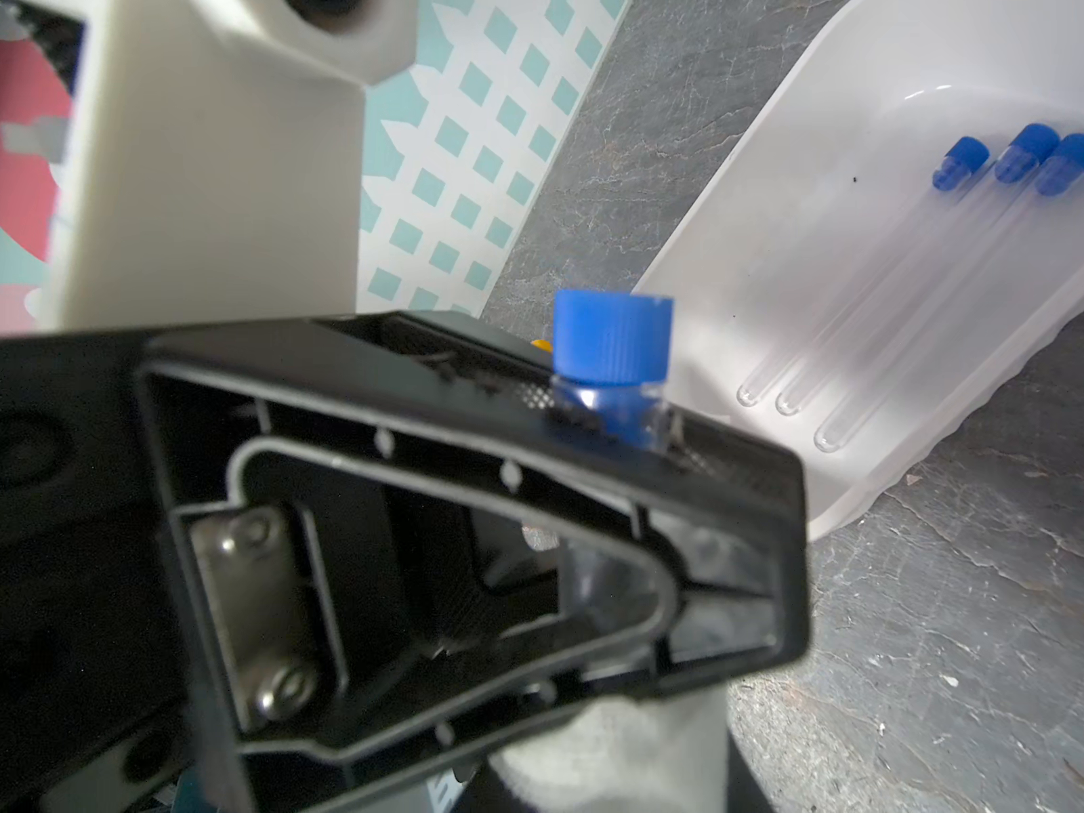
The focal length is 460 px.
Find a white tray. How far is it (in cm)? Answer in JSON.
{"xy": [912, 74], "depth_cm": 23.1}
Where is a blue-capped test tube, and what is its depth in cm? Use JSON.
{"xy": [962, 164], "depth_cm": 22.0}
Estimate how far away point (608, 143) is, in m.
0.459
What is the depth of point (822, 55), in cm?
23.0
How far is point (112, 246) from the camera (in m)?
0.062
